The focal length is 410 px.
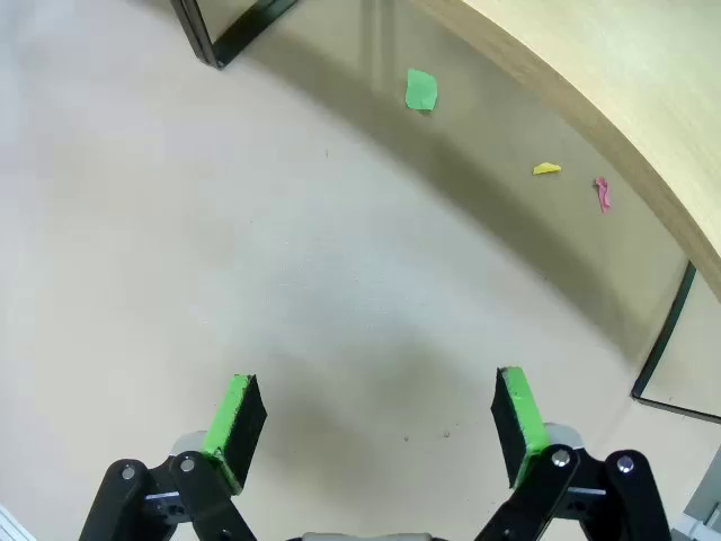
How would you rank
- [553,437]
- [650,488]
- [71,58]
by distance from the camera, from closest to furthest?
[650,488], [553,437], [71,58]

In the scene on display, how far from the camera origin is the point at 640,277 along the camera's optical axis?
266mm

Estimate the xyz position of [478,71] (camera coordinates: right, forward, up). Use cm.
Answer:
(8.6, 26.2, 15.0)

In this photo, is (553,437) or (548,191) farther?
(548,191)

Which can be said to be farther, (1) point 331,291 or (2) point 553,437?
(1) point 331,291

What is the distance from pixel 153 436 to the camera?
0.228 meters

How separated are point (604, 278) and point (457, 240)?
120 millimetres

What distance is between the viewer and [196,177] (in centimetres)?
24.0

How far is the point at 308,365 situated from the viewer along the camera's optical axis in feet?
0.789

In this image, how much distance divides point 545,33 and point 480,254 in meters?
0.171

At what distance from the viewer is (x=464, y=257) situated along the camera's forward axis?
0.830 feet

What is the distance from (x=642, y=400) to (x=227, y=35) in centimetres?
41.9

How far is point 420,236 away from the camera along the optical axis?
251 millimetres

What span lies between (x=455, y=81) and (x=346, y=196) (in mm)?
117

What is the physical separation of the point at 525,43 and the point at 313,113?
0.583ft

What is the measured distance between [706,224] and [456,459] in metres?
0.208

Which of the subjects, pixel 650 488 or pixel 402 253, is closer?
pixel 650 488

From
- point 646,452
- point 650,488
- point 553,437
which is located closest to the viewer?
point 650,488

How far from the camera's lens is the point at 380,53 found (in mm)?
256

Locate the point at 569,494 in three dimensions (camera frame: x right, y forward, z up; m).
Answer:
(0.050, 0.079, -0.052)

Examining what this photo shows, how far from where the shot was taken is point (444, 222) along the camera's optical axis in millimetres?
253

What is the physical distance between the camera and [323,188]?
0.811ft

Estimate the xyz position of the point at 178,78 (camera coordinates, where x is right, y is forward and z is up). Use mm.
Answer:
(-127, 242, 140)
